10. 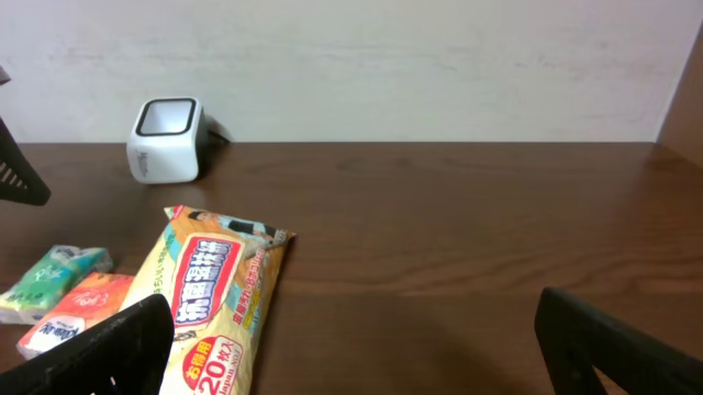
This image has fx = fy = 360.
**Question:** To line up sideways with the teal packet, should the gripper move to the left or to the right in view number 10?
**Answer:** left

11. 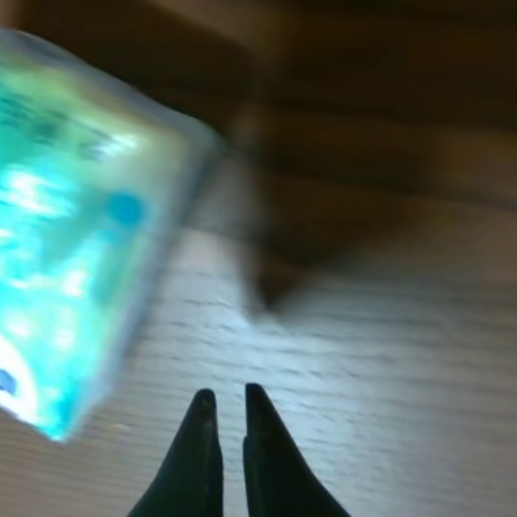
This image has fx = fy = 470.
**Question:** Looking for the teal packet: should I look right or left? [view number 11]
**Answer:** left

